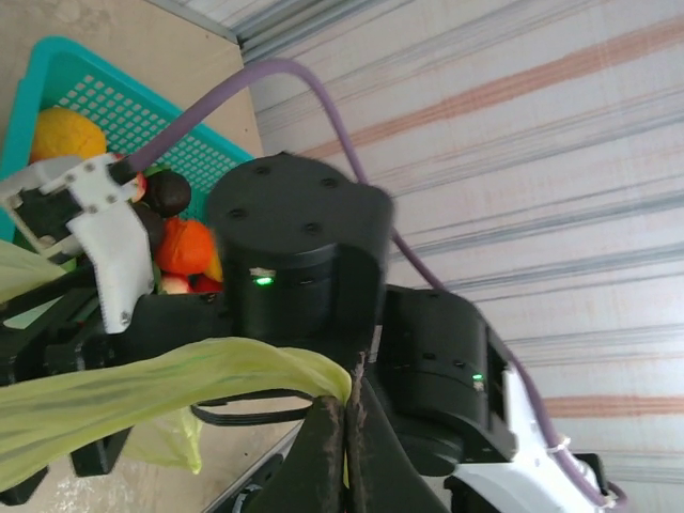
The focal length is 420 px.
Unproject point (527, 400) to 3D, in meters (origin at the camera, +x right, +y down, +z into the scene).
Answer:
(0.109, 0.084, 0.237)

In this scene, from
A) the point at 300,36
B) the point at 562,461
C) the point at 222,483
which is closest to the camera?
the point at 562,461

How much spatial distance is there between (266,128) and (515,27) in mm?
482

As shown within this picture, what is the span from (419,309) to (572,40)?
60.7 centimetres

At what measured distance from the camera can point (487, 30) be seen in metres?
0.657

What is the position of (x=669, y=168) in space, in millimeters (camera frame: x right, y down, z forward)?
(468, -121, 581)

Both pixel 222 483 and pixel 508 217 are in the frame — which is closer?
pixel 222 483

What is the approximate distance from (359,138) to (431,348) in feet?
2.056

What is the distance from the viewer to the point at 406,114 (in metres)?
0.730

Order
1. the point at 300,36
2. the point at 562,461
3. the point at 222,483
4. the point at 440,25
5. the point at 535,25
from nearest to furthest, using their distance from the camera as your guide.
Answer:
the point at 562,461
the point at 222,483
the point at 535,25
the point at 440,25
the point at 300,36

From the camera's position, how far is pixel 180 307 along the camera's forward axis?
0.202 m

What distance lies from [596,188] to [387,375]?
57.7 cm

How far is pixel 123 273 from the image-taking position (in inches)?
7.36

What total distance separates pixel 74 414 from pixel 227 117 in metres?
0.678

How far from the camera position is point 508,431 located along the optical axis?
0.205 metres

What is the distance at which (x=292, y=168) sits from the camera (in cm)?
16.6

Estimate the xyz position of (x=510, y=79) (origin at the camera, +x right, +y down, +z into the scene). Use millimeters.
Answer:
(273, -275, 654)

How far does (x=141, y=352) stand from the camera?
186mm

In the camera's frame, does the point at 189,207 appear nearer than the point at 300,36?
Yes

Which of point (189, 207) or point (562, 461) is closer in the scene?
point (562, 461)

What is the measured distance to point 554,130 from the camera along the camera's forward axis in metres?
0.637

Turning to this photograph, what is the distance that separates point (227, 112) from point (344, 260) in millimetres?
657

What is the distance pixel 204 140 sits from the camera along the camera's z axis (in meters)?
0.520
